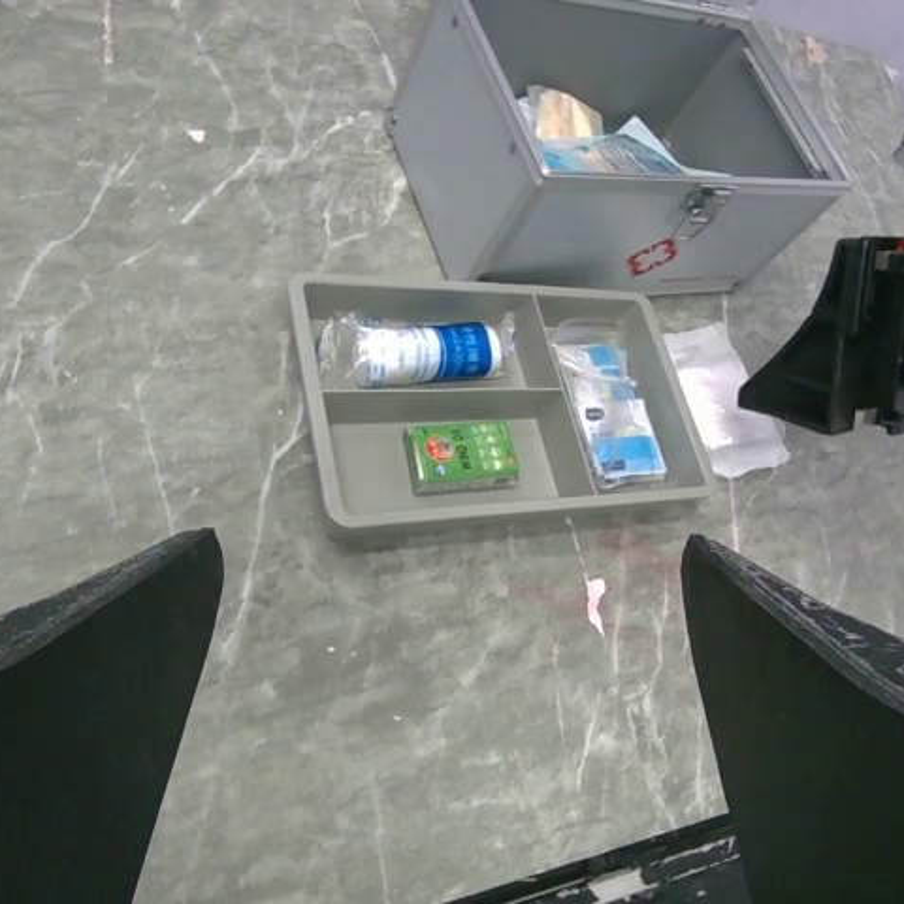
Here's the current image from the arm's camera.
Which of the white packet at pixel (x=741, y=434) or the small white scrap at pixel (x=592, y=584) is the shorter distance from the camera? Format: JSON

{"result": "small white scrap"}

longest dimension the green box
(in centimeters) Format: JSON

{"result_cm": 5.9}

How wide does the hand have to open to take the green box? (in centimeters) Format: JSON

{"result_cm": 3.7}

